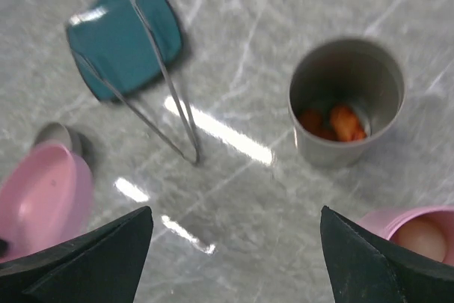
(1) Where along the depth axis is the white ball, counting from the camera (mm)? Roughly is fine. Just the number.
Solution: 341
(2) Tell me the sideways distance I'd have to cover to line up with the white ball. Use mm. Roughly is fine. Just the number. Count right as positive.
Solution: 209
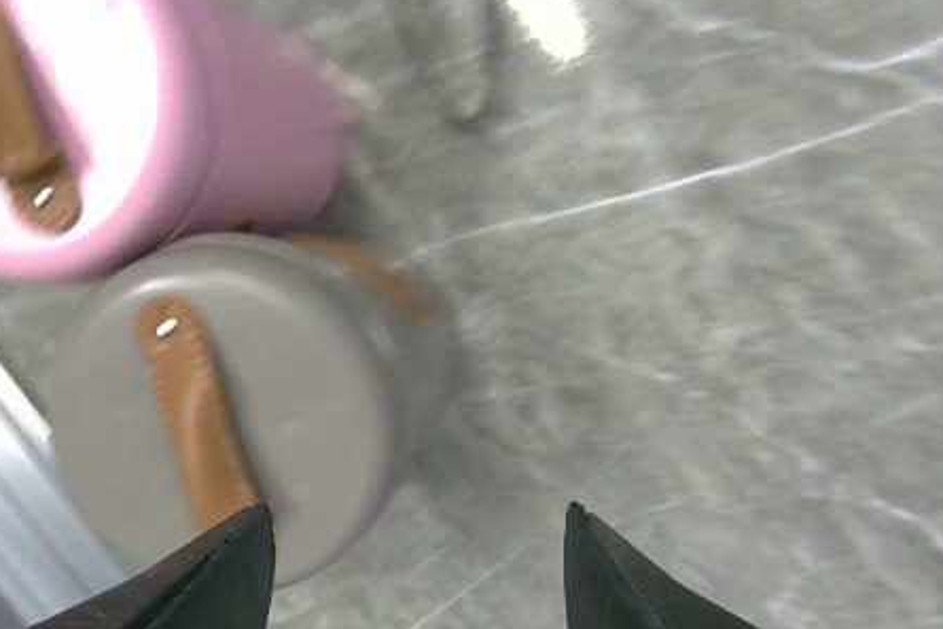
(3) Where along the depth axis is the pink lunch box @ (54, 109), counting from the camera (mm)? Roughly is fine. Just the number.
Solution: 224
(4) Tell me the sideways distance I'd have to cover to line up with the tan leather strap @ (20, 153). Use mm. Roughly is fine. Just the number. Use signs: + is right.
Solution: -108
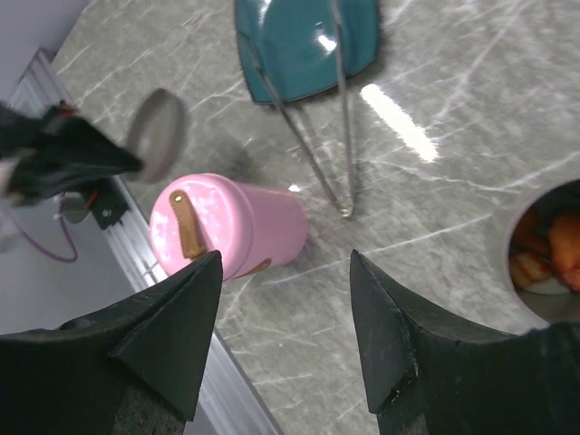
(5) Where along the depth axis is the teal plate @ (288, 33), counting from the camera (mm)? Roughly is fine. Just the number.
Solution: 455
(6) Tell me the sideways distance I'd have to cover to line up with the pink lid. Use mm. Roughly is fine. Just the number. Count right as positive.
Solution: -62
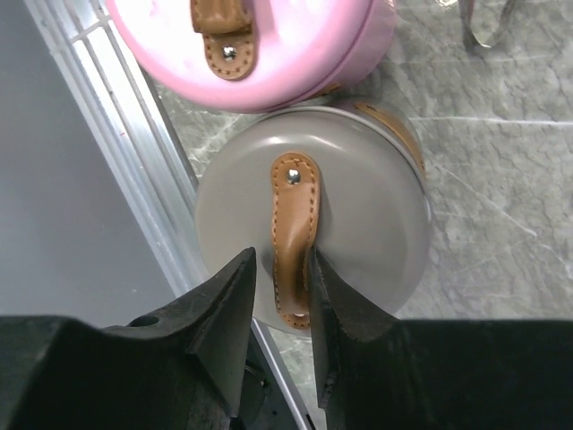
(7) Where along the depth axis is the tan leather strap @ (295, 175), counting from the camera (mm)? Roughly is fine. Just the number.
Solution: 133
(8) Tell me the sideways distance I'd have to cover to line up with the tan leather strap @ (295, 175). Use mm. Roughly is fine. Just the number. Use signs: + is right.
Solution: 6
